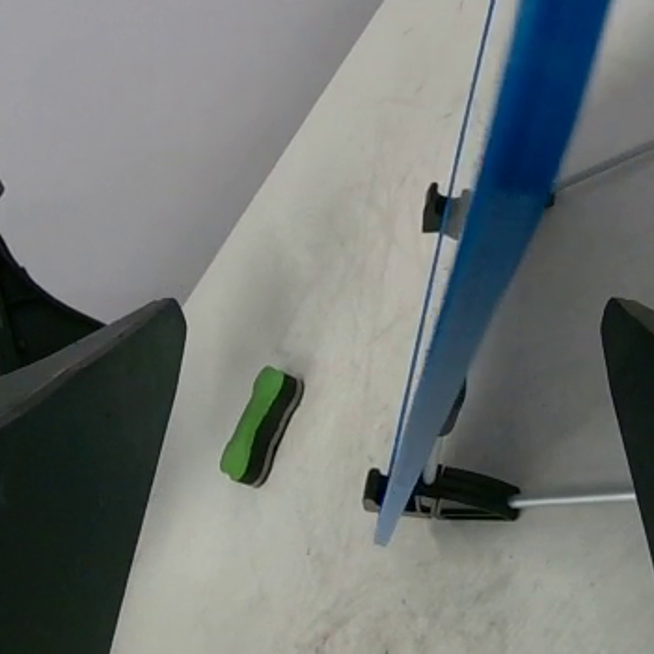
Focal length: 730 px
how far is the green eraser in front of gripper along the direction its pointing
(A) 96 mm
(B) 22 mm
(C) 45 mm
A
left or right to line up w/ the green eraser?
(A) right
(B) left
B
